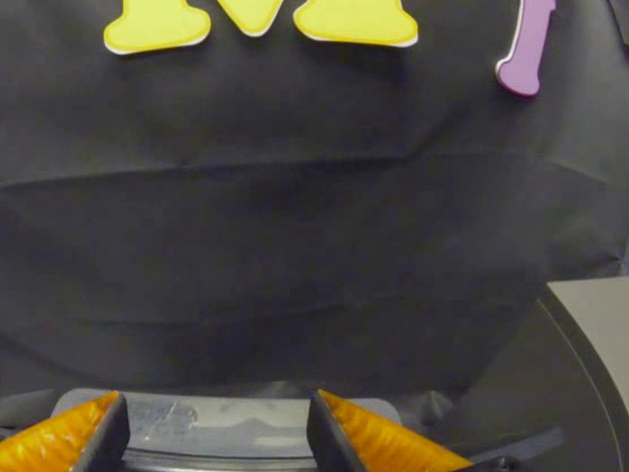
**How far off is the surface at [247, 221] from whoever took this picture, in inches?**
Maybe 19.7 in.

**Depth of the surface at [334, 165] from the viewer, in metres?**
Close to 0.482 m.

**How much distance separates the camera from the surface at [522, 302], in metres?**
It's roughly 0.785 m from the lens.

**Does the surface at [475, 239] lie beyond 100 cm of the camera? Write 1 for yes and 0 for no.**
0

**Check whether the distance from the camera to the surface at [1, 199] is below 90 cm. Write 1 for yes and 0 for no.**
1

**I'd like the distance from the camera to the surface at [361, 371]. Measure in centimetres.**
It's 78.3 cm away.

